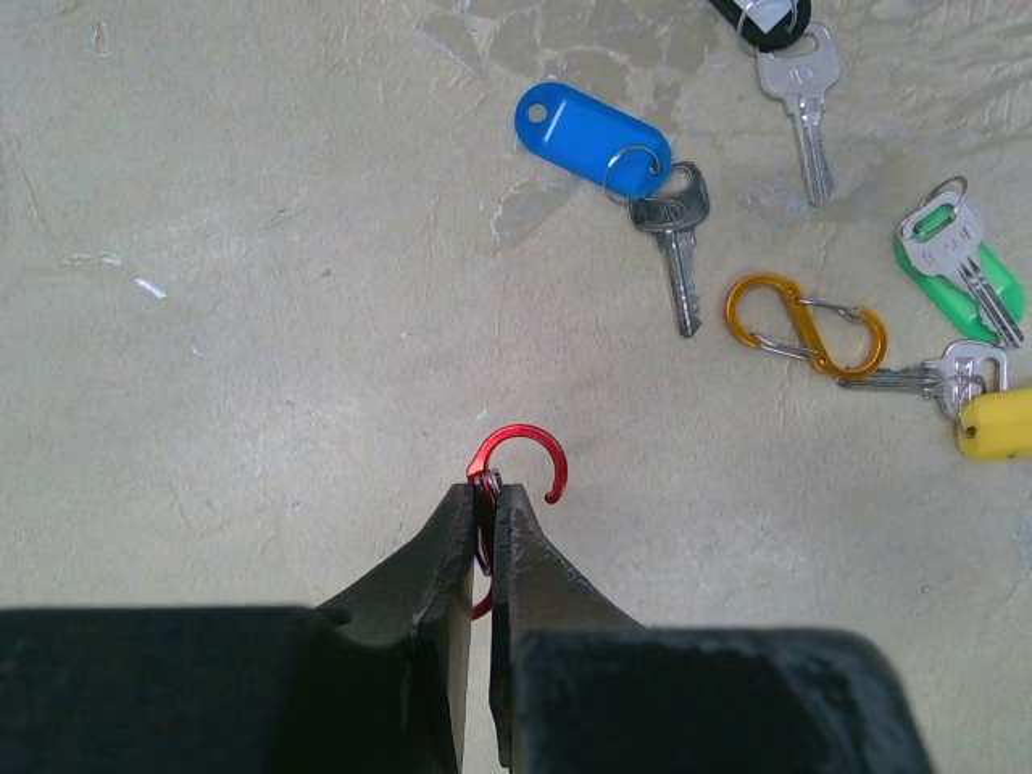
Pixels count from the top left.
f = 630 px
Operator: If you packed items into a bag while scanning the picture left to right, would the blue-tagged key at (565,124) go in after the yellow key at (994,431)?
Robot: No
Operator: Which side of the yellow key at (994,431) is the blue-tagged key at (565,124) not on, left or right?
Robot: Right
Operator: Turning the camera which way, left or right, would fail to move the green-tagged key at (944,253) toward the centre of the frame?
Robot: Left
